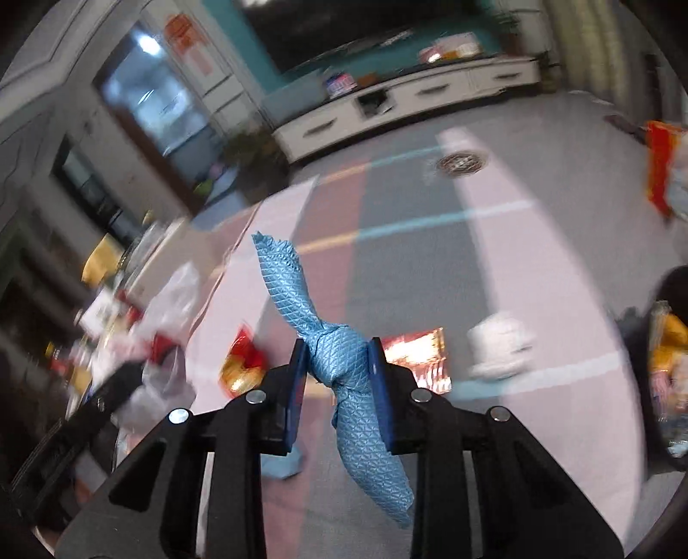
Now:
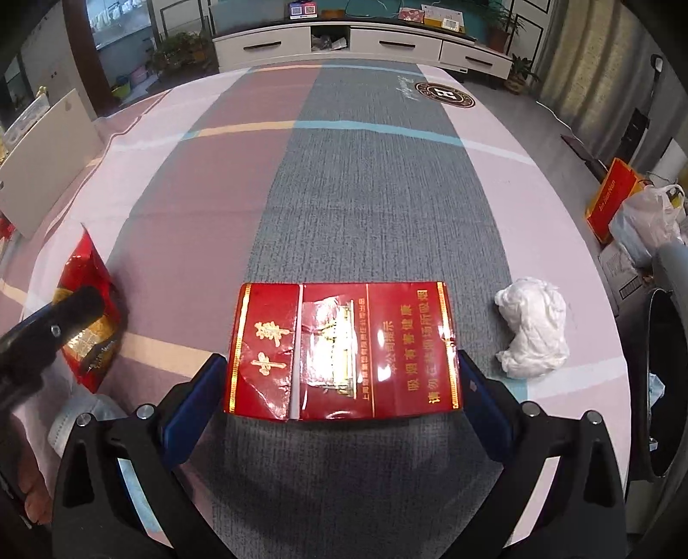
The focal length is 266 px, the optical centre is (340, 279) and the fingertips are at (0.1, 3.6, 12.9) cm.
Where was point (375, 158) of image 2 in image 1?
[407, 252]
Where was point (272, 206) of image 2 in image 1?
[350, 300]
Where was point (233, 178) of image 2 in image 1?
[324, 284]
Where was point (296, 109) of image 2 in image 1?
[354, 220]
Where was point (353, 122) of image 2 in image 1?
[392, 224]
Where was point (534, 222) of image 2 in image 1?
[524, 264]
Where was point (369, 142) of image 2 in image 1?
[403, 240]
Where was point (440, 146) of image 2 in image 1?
[452, 225]
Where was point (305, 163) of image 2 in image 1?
[365, 266]
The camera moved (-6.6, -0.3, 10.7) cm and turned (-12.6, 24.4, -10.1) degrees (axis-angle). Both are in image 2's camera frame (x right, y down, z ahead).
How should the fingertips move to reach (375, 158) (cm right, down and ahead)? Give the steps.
In image 1: (407, 252)
Lens distortion: small
Without the rotation = (407, 252) rotated by (12.6, -24.4, 10.1) degrees = (302, 194)
Shift in x = 302 - 375 = -73 px
Pixels from centre = 302 - 340 = -38 px
Depth = (focal length · move right - pixels from centre · move ahead) / shift = (266 · (-6.6) - (-38) · 10.7) / (-73) = (-1755.6 - (-406.6)) / (-73) = -1349 / (-73) = 18.5 cm
Right of the camera ≈ 2.6 cm
Down from the camera ≈ -9.1 cm
From the fingertips = (right, down, depth) - fingertips = (2.6, -9.1, 18.5) - (0.1, 3.6, 12.9) = (2.5, -12.7, 5.6) cm
Between the fingers? no
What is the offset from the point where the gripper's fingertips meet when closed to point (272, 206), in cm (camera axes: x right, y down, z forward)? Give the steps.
In image 1: (350, 300)
Lens distortion: too large to triangulate
Depth by eye ≈ 15.7 cm
Right of the camera ≈ -4.2 cm
Down from the camera ≈ -4.5 cm
From the fingertips = (right, down, depth) - fingertips = (-4.2, -4.5, 15.7) - (0.1, 3.6, 12.9) = (-4.3, -8.1, 2.8) cm
Between the fingers? no
